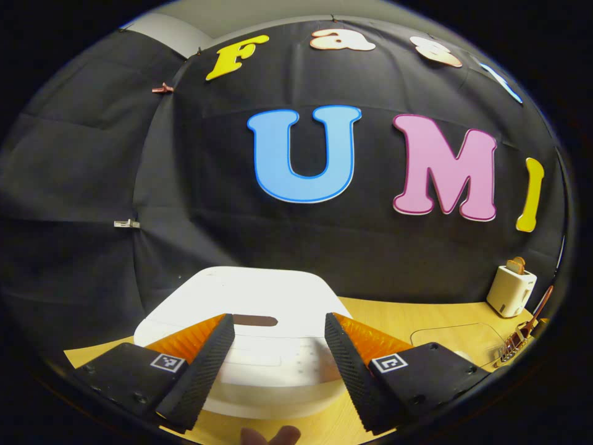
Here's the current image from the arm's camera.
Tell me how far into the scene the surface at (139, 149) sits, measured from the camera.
Roughly 0.557 meters.

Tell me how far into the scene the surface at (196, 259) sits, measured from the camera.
Roughly 0.684 meters.

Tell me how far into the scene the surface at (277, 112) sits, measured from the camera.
Roughly 0.494 meters.

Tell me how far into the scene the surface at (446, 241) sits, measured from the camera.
Roughly 0.448 meters.

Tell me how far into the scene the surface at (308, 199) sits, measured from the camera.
Roughly 0.524 meters.

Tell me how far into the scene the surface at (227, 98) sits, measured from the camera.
Roughly 0.531 meters.

